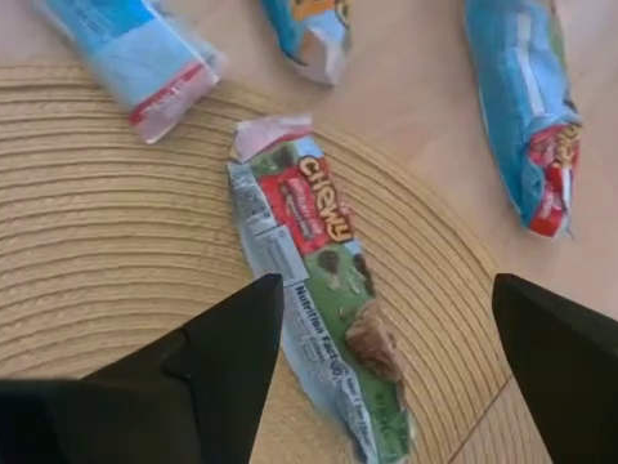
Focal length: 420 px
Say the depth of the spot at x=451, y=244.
Somewhere near 17.1 cm.
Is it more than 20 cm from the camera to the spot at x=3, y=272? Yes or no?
No
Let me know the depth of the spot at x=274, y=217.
About 13.3 cm.
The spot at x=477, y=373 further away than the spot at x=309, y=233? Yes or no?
Yes
